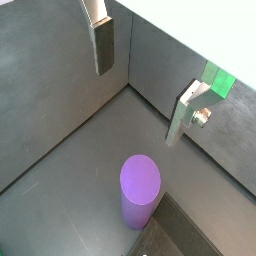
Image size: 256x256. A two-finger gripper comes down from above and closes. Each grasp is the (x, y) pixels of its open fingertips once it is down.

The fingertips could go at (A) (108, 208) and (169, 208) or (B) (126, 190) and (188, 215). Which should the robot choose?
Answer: A

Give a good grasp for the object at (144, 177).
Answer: [[113, 183], [164, 199]]

